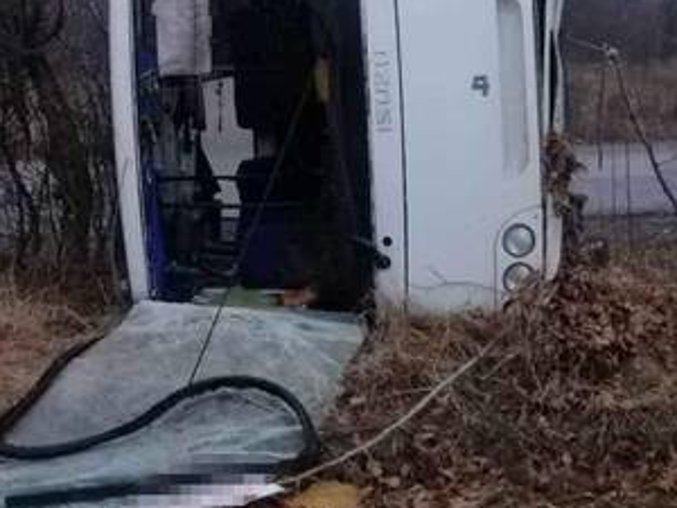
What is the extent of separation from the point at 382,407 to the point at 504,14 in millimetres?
1763

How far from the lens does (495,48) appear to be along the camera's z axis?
4.55 metres

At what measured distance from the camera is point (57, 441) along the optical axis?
12.6 feet

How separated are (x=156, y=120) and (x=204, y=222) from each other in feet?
2.11

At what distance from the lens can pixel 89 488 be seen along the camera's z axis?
3391 millimetres

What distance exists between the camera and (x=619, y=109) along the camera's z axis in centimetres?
1744

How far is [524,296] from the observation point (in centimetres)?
442

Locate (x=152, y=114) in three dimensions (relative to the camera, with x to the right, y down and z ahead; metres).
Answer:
(-0.94, -0.70, 5.28)

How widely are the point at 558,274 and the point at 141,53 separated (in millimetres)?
2296

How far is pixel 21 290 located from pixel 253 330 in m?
2.74

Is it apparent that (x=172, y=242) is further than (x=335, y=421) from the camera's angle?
Yes

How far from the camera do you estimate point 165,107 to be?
5536mm

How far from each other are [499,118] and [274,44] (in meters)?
1.63

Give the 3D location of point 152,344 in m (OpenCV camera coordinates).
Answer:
(-0.77, 0.37, 4.37)

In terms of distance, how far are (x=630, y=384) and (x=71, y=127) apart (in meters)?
4.40

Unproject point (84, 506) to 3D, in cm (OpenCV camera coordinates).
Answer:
(-80, 80, 333)

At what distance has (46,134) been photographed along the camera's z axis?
7.20 meters

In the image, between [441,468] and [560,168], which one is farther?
[560,168]

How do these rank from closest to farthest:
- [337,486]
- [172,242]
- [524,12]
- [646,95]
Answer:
1. [337,486]
2. [524,12]
3. [172,242]
4. [646,95]

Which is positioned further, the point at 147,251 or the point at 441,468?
the point at 147,251

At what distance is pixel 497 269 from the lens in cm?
458

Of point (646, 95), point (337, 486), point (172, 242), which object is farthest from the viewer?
point (646, 95)

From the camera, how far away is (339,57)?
4.64 m
